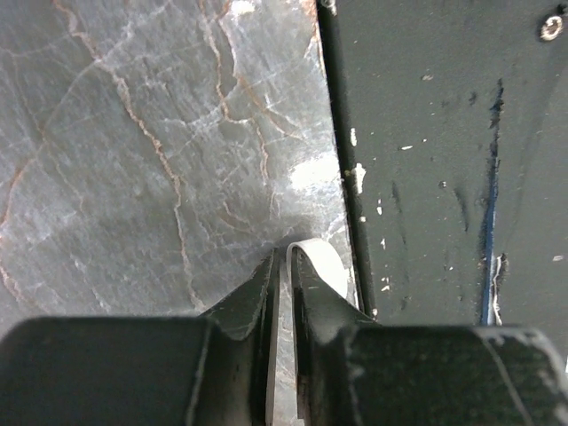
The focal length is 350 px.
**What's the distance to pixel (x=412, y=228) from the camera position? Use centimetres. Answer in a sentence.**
Pixel (x=412, y=228) sits 16 centimetres from the camera.

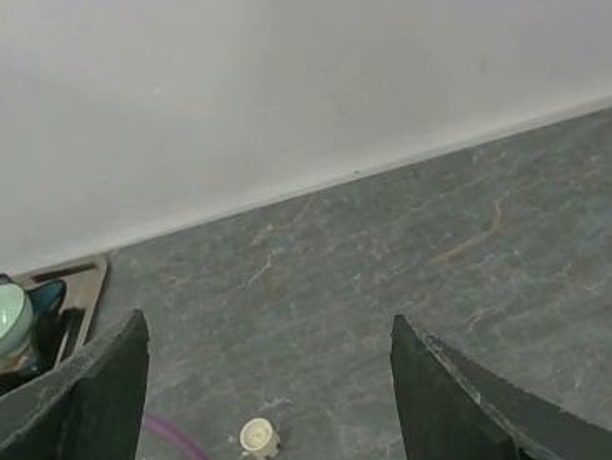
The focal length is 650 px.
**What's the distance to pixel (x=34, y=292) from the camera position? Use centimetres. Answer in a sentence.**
Pixel (x=34, y=292) sits 86 centimetres from the camera.

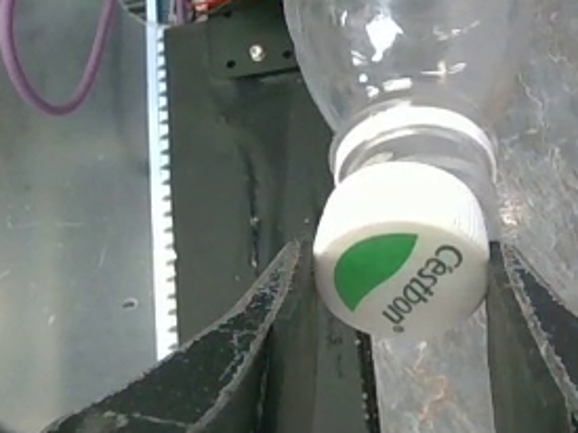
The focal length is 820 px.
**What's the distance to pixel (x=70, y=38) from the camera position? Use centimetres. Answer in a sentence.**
Pixel (x=70, y=38) sits 62 centimetres from the camera.

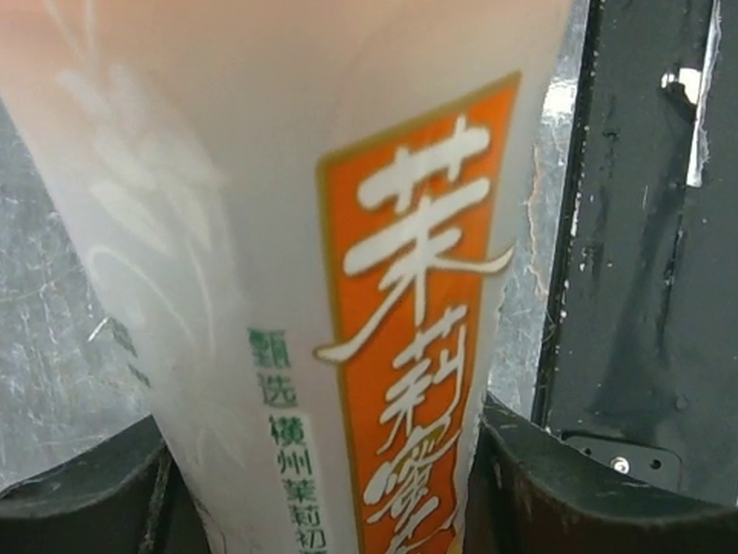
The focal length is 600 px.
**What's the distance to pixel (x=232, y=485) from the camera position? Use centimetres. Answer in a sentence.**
Pixel (x=232, y=485) sits 8 centimetres from the camera.

